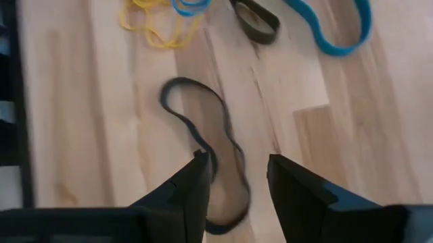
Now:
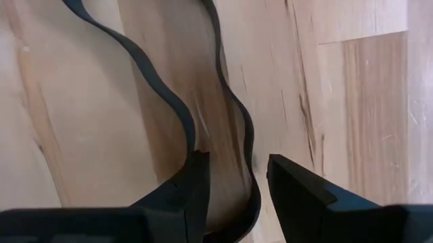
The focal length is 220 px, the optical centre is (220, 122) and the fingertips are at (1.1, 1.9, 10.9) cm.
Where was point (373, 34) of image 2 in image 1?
[310, 106]
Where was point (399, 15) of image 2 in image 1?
[323, 93]
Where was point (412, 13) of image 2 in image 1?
[330, 92]
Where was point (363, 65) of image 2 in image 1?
[308, 124]
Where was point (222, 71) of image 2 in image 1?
[229, 130]
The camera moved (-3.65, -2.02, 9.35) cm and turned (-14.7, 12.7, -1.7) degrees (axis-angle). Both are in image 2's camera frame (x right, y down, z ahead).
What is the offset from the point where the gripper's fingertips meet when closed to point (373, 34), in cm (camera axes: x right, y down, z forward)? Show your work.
Same point in image 1: (310, 106)
Lens distortion: small
With the camera's turn undone = (310, 106) rotated by (14.7, -12.7, 1.7) degrees = (261, 52)
Disparity in x = 261 - 373 = -112 px
Pixels from centre = 261 - 220 = 41 px
Depth = (focal length * move right - pixels from centre * move ahead) / disparity = (220 * (-3.65) - 41 * 9.35) / (-112) = (-803 - 383.35) / (-112) = -1186.35 / (-112) = 10.6 cm
Right of the camera = (x - centre x) * depth / focal length = (373 - 220) * 10.6 / 220 = 7.4 cm
Down from the camera = (y - centre y) * depth / focal length = (34 - 122) * 10.6 / 220 = -4.2 cm
From the fingertips = (right, down, depth) - fingertips = (7.4, -4.2, 10.6) - (1.1, 1.9, 10.9) = (6.3, -6.1, -0.3) cm
Between the fingers? no
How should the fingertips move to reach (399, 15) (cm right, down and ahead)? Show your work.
Same point in image 1: (323, 93)
Lens distortion: small
With the camera's turn undone = (323, 93) rotated by (14.7, -12.7, 1.7) degrees = (274, 39)
Disparity in x = 274 - 399 = -125 px
Pixels from centre = 274 - 220 = 54 px
Depth = (focal length * move right - pixels from centre * move ahead) / disparity = (220 * (-3.65) - 54 * 9.35) / (-125) = (-803 - 504.9) / (-125) = -1307.9 / (-125) = 10.5 cm
Right of the camera = (x - centre x) * depth / focal length = (399 - 220) * 10.5 / 220 = 8.5 cm
Down from the camera = (y - centre y) * depth / focal length = (15 - 122) * 10.5 / 220 = -5.1 cm
From the fingertips = (right, down, depth) - fingertips = (8.5, -5.1, 10.5) - (1.1, 1.9, 10.9) = (7.4, -7.0, -0.4) cm
Between the fingers? no
